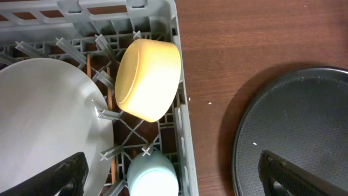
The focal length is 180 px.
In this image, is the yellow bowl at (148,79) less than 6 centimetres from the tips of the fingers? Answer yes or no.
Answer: no
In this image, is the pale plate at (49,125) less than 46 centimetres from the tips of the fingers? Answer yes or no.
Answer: yes
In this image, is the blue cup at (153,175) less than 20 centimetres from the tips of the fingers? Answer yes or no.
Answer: yes
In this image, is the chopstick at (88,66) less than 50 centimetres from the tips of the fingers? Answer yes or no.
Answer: yes
